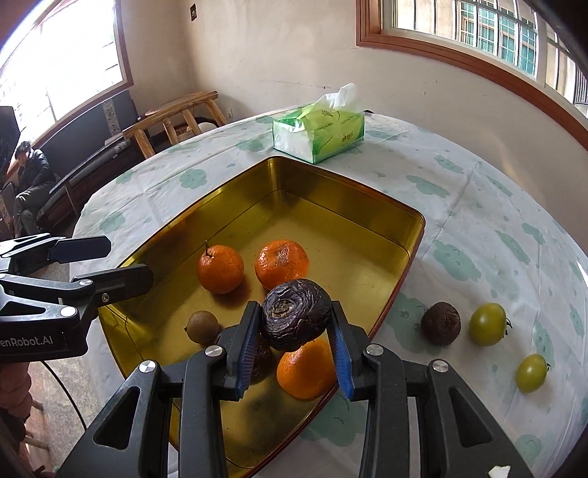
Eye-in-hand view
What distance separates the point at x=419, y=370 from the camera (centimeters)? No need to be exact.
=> Around 7 cm
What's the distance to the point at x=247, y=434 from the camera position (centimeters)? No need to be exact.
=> Around 11 cm
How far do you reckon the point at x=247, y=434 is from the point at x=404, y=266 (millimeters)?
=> Around 190 mm
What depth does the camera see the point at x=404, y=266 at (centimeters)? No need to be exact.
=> Around 19 cm
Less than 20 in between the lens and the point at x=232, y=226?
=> Yes
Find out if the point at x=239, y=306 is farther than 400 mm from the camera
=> No
